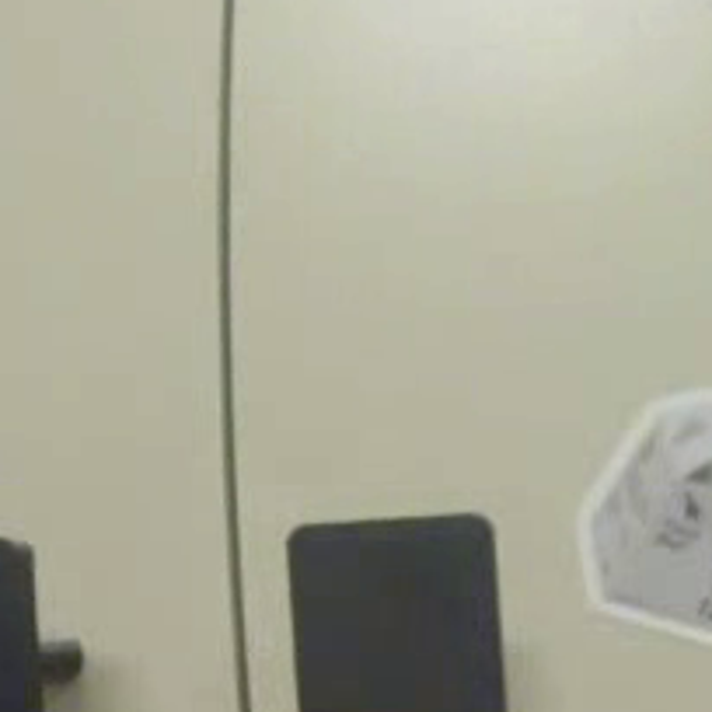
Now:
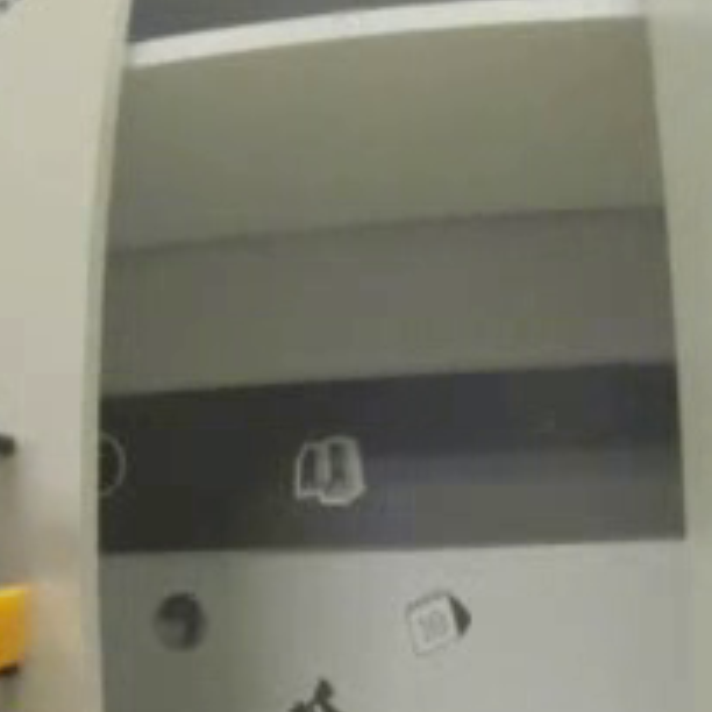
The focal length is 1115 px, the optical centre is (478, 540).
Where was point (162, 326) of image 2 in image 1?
hidden
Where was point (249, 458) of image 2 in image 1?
hidden
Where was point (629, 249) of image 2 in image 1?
out of view
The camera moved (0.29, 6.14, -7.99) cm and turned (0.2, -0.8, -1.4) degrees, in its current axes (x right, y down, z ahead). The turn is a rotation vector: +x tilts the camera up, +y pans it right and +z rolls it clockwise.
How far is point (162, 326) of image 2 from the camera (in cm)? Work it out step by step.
Same point in image 1: hidden, so can't triangulate
Estimated depth ≈ 78.9 cm
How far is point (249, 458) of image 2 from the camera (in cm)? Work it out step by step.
Same point in image 1: hidden, so can't triangulate
Estimated depth ≈ 78.1 cm
